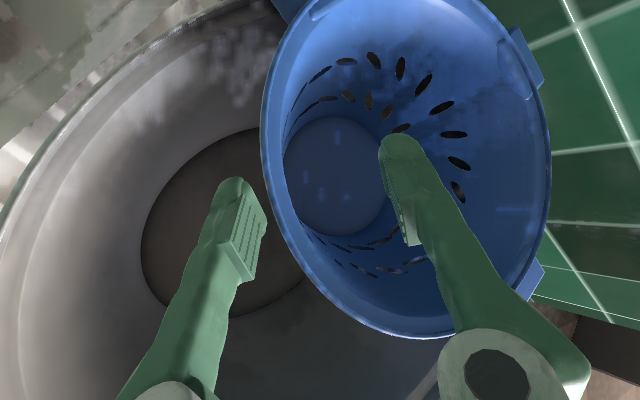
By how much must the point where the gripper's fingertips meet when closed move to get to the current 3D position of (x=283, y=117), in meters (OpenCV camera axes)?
(-0.020, -0.041, 0.038)

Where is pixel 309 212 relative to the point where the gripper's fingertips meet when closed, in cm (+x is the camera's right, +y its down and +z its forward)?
(-0.9, 1.8, 15.6)

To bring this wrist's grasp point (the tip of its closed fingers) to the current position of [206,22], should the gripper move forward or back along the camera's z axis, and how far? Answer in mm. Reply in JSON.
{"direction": "forward", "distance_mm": 29}

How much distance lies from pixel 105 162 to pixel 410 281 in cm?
21.0

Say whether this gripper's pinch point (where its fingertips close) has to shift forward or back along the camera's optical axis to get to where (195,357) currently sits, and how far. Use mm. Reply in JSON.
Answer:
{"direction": "back", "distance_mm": 58}

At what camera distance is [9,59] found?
307mm

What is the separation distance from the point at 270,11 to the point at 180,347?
0.18 meters

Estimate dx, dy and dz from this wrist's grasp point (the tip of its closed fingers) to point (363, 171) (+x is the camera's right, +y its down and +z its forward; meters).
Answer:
(0.046, -0.024, 0.183)

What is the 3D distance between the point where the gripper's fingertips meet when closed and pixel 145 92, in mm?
106

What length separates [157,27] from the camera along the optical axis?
1.272 ft

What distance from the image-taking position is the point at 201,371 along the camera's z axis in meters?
0.08

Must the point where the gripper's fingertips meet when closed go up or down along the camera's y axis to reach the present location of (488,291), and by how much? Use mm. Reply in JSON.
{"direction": "down", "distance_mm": 25}

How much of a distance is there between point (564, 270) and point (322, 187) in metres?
0.56

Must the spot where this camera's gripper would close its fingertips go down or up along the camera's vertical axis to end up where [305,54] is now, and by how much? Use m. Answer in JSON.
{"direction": "up", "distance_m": 0.075}

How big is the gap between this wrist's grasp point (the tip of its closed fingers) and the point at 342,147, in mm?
182

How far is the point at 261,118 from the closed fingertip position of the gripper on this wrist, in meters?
0.04

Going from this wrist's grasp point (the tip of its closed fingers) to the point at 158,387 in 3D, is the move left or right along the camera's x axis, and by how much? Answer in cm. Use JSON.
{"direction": "left", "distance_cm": 3.4}

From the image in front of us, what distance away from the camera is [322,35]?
0.579 feet

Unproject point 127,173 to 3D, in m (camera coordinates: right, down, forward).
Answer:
(-0.137, -0.019, 0.217)

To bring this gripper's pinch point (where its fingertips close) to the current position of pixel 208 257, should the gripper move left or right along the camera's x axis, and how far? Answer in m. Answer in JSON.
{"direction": "left", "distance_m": 0.036}
